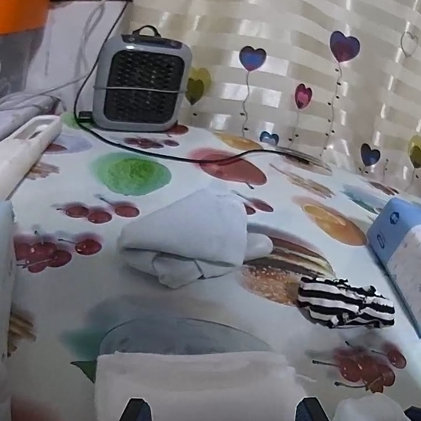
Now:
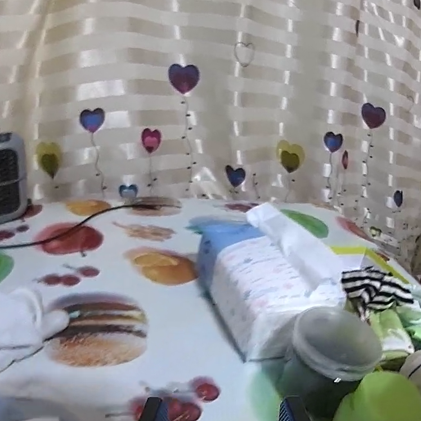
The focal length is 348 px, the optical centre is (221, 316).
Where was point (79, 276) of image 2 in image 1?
[252, 206]
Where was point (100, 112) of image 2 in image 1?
[262, 53]
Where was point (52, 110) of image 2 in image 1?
[210, 36]
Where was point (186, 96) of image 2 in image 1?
[341, 65]
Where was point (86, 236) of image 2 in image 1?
[248, 169]
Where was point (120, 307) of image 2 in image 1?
[305, 250]
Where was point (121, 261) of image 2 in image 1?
[292, 205]
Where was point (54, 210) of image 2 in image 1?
[203, 135]
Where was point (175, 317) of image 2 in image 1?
[357, 277]
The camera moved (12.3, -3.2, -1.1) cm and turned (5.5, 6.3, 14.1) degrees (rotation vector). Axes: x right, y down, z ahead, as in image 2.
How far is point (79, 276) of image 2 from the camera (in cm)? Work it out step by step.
Same point in image 1: (252, 206)
Lens distortion: too large to triangulate
Depth by eye: about 35.1 cm
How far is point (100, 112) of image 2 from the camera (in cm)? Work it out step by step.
Same point in image 1: (262, 53)
Lens distortion: too large to triangulate
Depth by eye: about 50.5 cm
